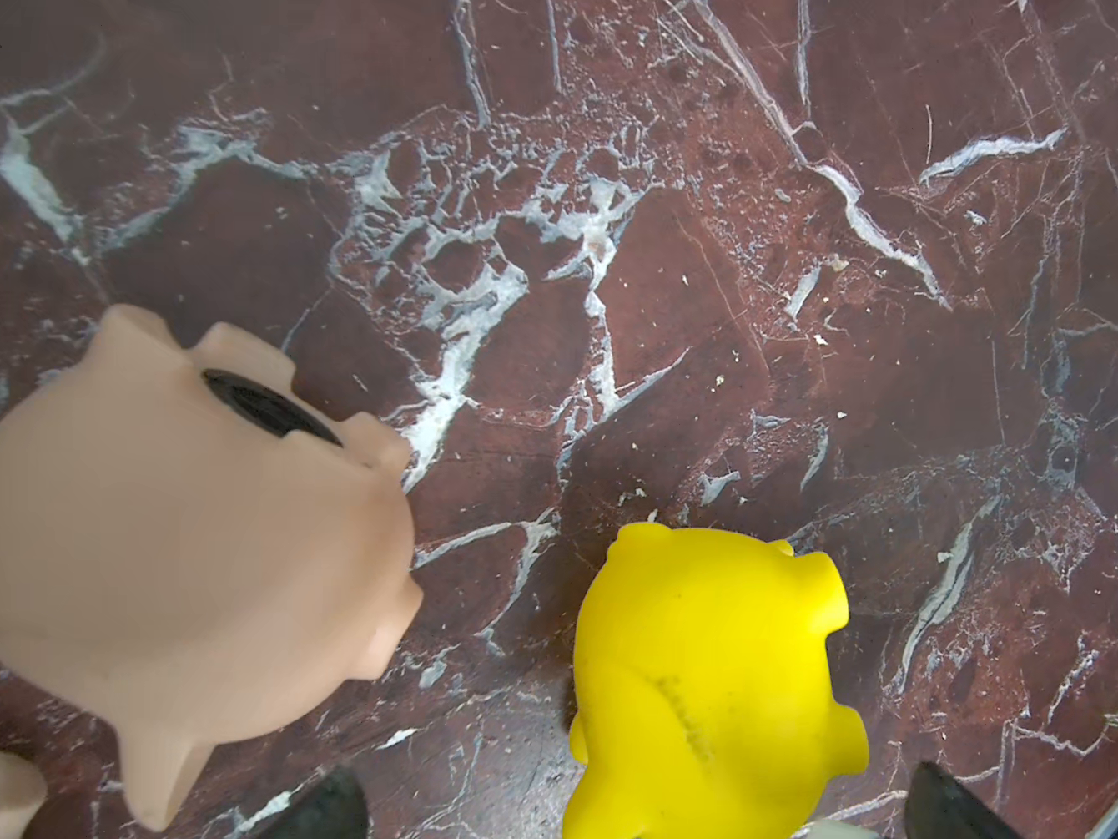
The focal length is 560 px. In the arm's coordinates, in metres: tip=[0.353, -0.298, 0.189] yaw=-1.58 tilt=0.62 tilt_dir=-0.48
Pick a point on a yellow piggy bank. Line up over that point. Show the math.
Yellow piggy bank: at (709, 700)
Where the gripper would land: (519, 617)
Gap right in the image ≈ 0.049 m
Gap up in the image ≈ -0.013 m
Image right, in the arm's axes = (cos(yaw), sin(yaw)) = (cos(-1.58), sin(-1.58)) = (-0.009, -1.000)
Image up, in the arm's axes = (-sin(yaw), cos(yaw)) = (1.000, -0.009)
Move = gap right · image right + gap up · image up = 0.049 · (-0.009, -1.000) + (-0.013) · (1.000, -0.009) = (-0.013, -0.049) m
New position = tip + move = (0.353, -0.298) + (-0.013, -0.049) = (0.340, -0.347) m
Length of the move = √((-0.013)² + (-0.049)²) = 0.051 m
Already lined up (within 0.02 m)? 0.051 ≥ 0.02, so no
